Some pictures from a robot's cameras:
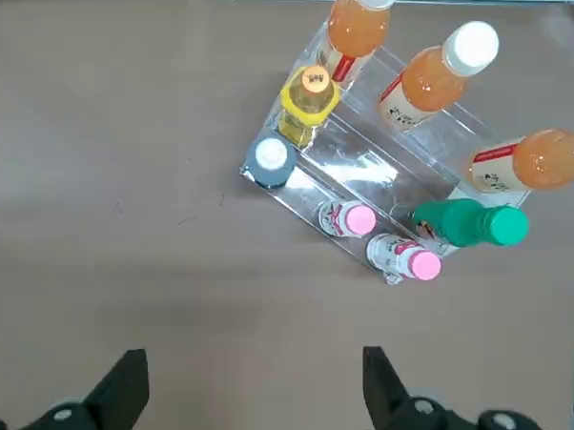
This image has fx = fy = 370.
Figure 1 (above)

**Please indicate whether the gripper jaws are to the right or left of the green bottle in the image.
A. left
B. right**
A

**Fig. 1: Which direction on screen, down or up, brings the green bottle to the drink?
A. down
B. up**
B

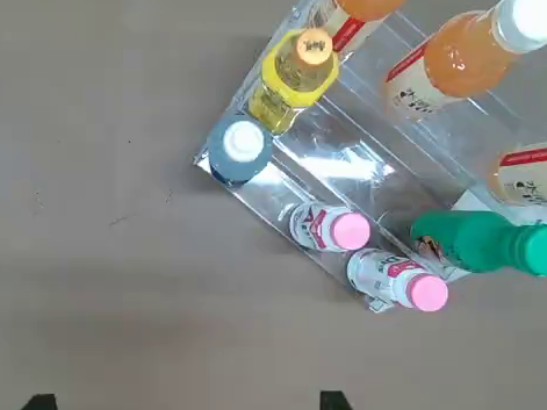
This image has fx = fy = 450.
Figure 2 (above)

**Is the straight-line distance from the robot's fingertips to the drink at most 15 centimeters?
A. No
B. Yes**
A

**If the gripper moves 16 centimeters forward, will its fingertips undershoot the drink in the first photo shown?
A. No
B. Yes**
B

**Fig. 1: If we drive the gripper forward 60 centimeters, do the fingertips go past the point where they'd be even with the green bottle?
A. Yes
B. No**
A

